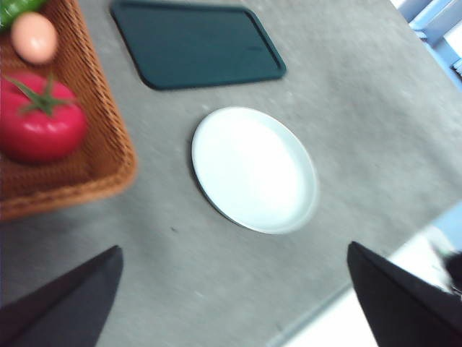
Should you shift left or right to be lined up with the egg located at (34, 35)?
left

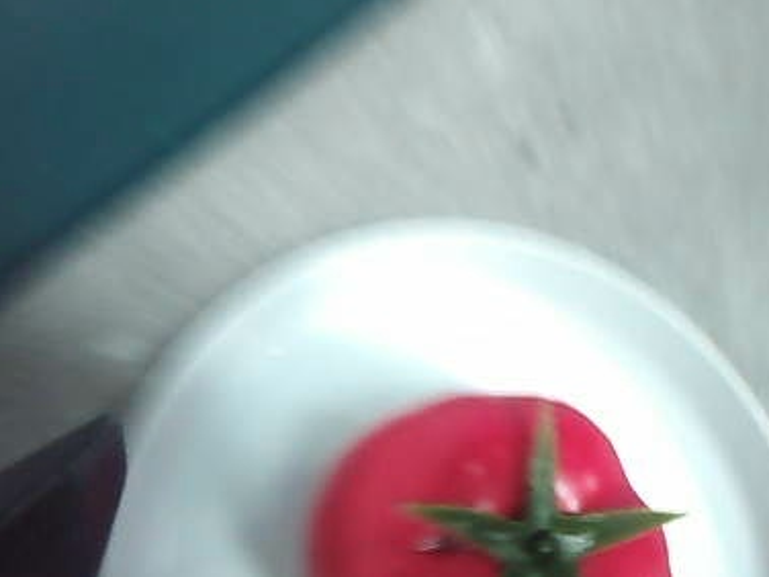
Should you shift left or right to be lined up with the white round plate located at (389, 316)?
left

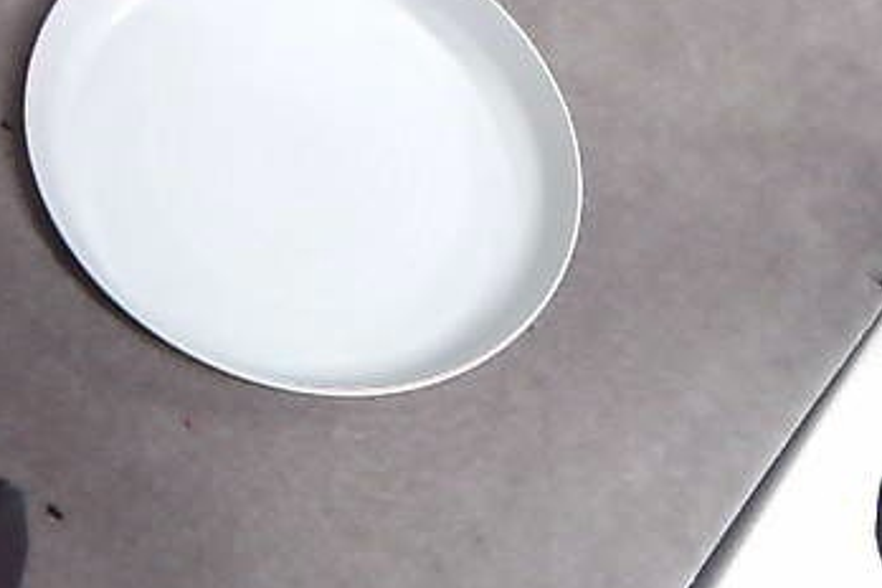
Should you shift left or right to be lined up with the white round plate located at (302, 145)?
left

